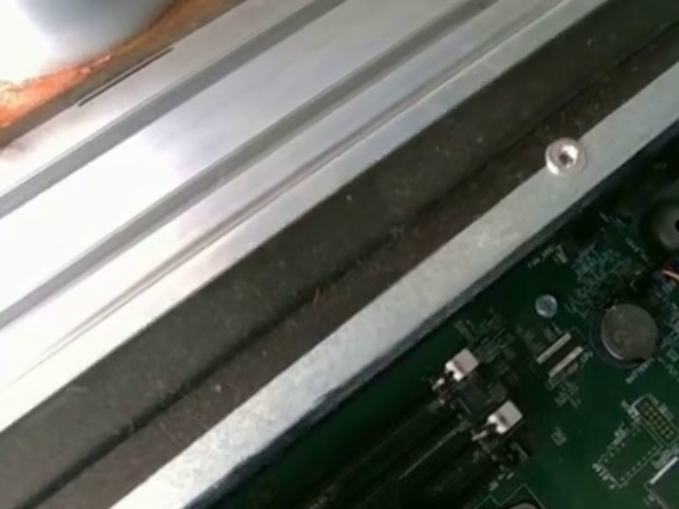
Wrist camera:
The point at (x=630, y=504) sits 207 mm from the camera.
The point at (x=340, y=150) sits 269 mm from the camera.
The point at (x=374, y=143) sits 269 mm from the camera.
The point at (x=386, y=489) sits 208 mm from the camera.
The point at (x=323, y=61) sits 282 mm from the camera.
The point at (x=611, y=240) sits 234 mm from the camera.
